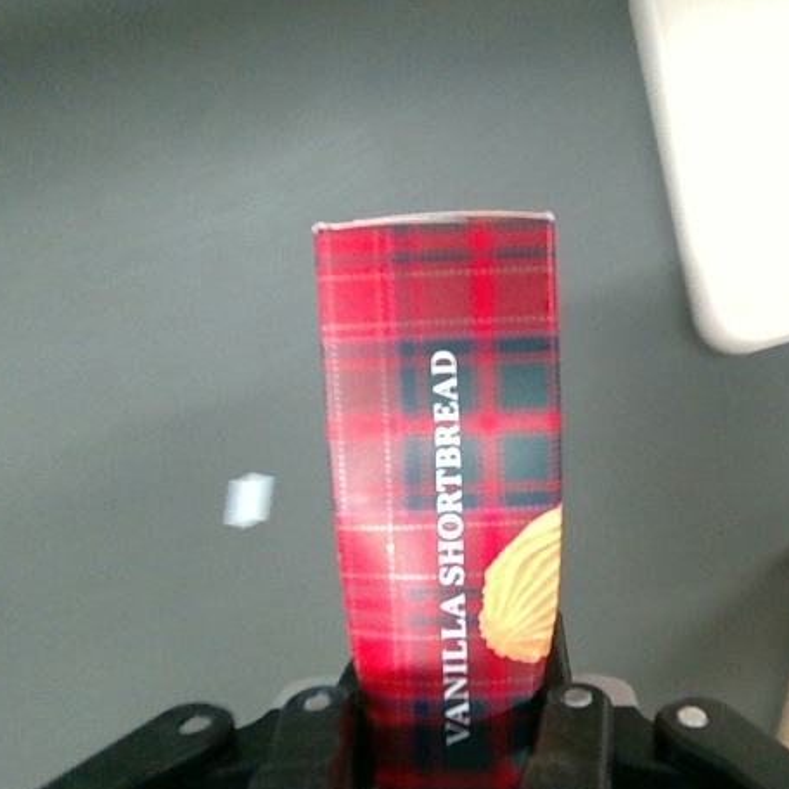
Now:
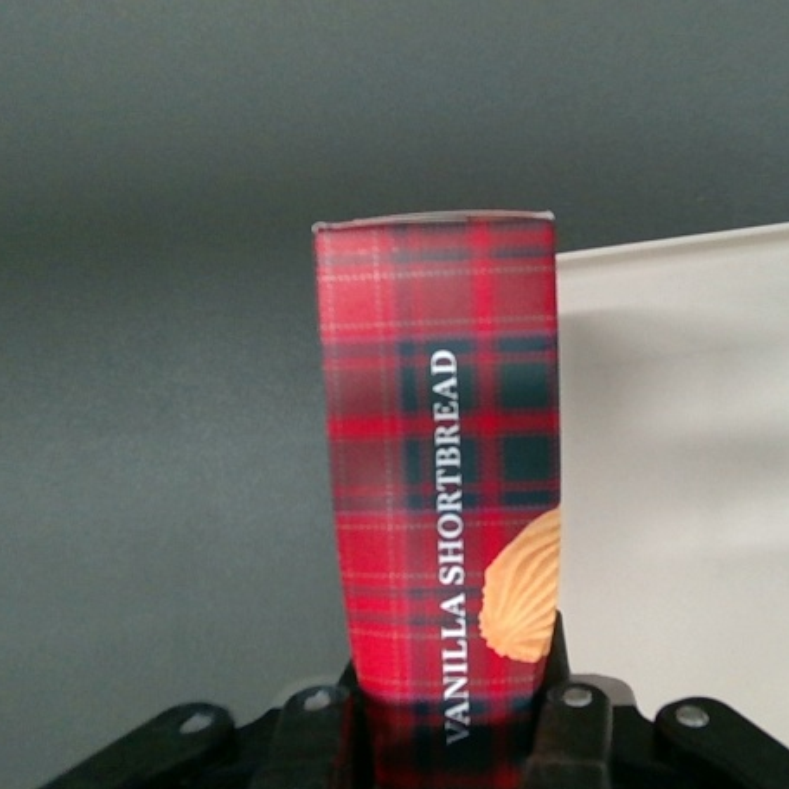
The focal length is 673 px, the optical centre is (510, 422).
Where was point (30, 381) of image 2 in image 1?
[433, 33]
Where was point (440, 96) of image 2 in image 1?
out of view
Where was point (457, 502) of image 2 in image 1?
moved
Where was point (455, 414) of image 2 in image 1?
moved
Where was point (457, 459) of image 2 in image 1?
moved
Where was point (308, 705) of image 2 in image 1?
on the gripper
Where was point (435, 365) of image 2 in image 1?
moved
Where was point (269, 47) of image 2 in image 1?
out of view
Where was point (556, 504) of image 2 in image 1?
moved
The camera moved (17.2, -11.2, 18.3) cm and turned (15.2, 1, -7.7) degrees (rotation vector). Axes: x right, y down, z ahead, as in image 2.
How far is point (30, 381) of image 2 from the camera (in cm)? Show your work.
Same point in image 1: (433, 33)
Lens distortion: small
With the camera's turn undone = (433, 33) rotated by (-15.2, -1, 7.7) degrees = (466, 236)
Disparity in x = 466 - 30 = 436 px
Pixels from centre = 466 - 510 = -44 px
Depth = (focal length * move right - pixels from centre * move ahead) / disparity = (673 * 17.2 - (-44) * 18.3) / 436 = (11575.6 - (-805.2)) / 436 = 12380.8 / 436 = 28.4 cm
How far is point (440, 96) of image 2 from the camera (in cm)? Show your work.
Same point in image 1: out of view, so can't triangulate
Estimated depth: about 28.0 cm
